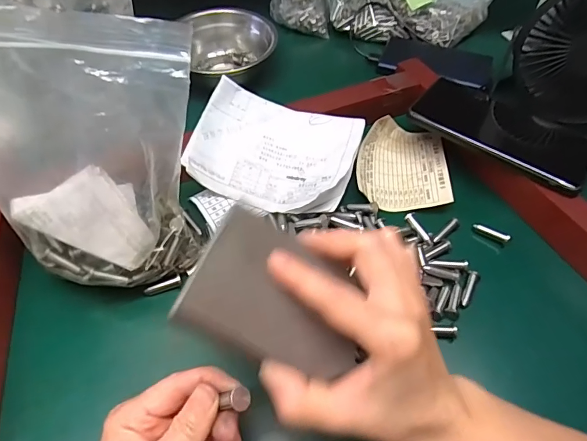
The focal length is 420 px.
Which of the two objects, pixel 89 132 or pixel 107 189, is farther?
pixel 107 189

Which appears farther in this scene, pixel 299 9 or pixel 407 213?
pixel 299 9

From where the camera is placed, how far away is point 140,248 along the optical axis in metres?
0.299

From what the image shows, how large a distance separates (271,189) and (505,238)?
0.205 m

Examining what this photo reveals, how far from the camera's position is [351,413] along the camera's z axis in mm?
206

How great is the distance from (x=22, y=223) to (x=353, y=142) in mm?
267

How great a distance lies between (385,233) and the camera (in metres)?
0.232

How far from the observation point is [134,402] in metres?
0.227

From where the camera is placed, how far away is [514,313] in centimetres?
38.7

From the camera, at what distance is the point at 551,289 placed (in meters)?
0.357

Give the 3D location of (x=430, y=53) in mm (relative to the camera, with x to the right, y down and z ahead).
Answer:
(173, -211, 530)

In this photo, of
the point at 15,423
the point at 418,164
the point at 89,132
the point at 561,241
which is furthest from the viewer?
the point at 418,164

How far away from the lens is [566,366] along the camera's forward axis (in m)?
0.356

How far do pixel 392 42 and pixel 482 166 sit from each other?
0.808 feet

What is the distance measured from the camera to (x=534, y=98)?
1.415 feet

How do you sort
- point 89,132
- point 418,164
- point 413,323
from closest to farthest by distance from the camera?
point 413,323 → point 89,132 → point 418,164

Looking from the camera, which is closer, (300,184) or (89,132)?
(89,132)

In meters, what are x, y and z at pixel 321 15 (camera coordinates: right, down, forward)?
(0.036, -0.268, 0.548)

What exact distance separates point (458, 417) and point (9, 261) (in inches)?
13.24

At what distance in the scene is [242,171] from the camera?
37.7 centimetres

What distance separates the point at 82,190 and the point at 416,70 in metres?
0.354

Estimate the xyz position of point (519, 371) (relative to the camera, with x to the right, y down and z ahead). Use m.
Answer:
(0.212, 0.141, 0.392)
